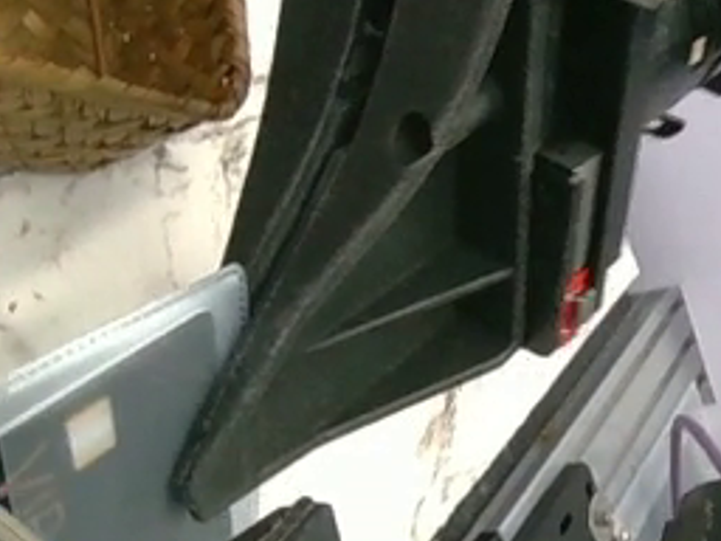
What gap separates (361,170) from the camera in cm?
20.4

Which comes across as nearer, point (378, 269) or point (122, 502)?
point (122, 502)

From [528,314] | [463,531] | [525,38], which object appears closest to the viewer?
[525,38]

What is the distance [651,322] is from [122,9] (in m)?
0.44

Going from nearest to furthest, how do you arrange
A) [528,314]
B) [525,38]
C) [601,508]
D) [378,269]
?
1. [525,38]
2. [378,269]
3. [528,314]
4. [601,508]

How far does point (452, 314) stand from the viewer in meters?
0.25

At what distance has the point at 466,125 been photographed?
0.20m

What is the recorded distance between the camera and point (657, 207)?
2.369 feet

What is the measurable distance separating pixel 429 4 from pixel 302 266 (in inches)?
2.02

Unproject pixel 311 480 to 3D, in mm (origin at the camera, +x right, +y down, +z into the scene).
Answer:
(-18, 77, 411)

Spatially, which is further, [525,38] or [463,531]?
[463,531]

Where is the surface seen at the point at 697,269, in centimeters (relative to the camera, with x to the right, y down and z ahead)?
(22.6, -0.2, 72.5)

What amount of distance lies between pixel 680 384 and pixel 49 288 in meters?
0.49

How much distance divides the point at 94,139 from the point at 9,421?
0.508 feet

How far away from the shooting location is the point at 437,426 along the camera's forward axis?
0.48 meters

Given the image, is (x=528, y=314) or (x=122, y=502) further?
(x=528, y=314)

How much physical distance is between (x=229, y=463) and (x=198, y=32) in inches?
6.45

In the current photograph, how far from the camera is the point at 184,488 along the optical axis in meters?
0.21

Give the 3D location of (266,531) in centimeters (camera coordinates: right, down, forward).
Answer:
(-1.1, 3.1, 13.5)

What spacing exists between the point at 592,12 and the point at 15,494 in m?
0.12

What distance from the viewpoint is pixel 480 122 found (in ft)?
0.69

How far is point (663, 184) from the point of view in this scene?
0.71m

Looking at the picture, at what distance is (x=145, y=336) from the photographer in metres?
0.19
